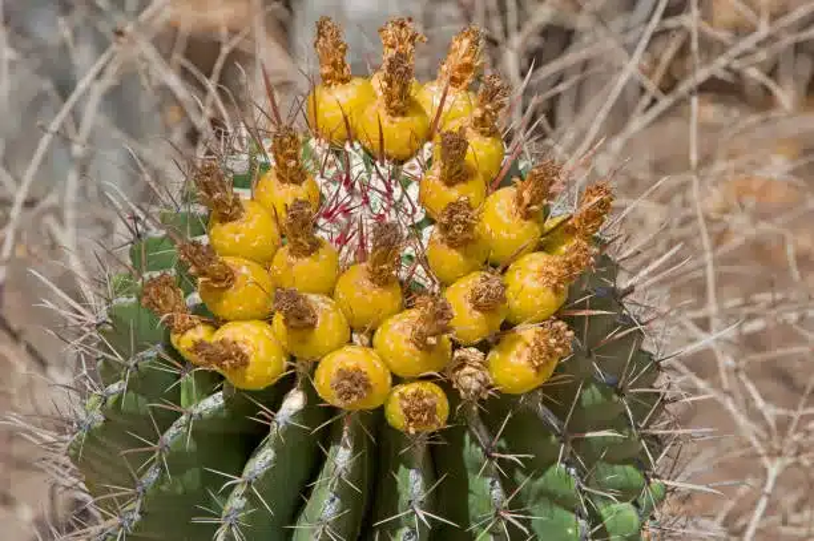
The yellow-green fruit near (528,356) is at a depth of 71.8 centimeters.
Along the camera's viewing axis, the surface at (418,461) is 71.7 centimeters out.
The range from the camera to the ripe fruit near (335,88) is 81.1 centimeters.
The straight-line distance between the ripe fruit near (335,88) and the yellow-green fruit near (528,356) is 19.1 centimeters.
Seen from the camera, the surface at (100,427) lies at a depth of 77.0 centimeters.
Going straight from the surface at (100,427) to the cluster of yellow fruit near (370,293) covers 16.2 centimeters.
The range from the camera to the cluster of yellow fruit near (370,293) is 71.7 centimeters.
